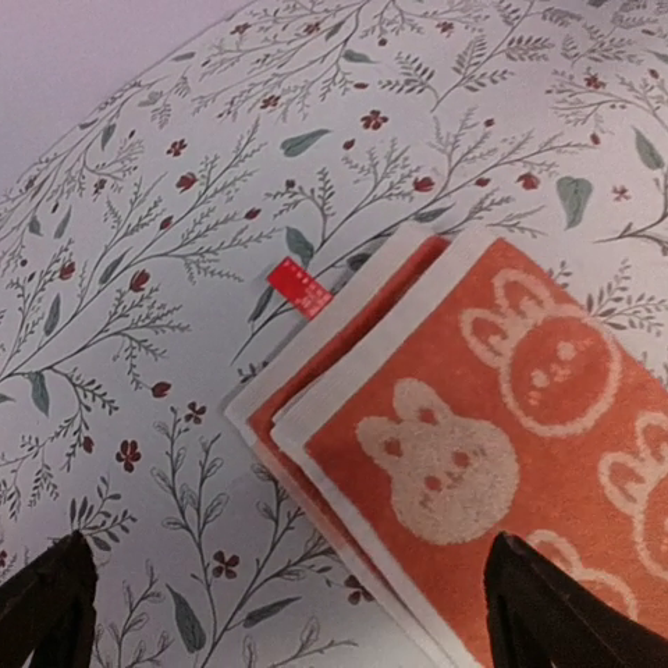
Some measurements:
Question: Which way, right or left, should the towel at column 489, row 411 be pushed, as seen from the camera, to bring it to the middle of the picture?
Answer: Left.

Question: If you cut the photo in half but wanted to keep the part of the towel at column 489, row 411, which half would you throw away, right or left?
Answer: Left.

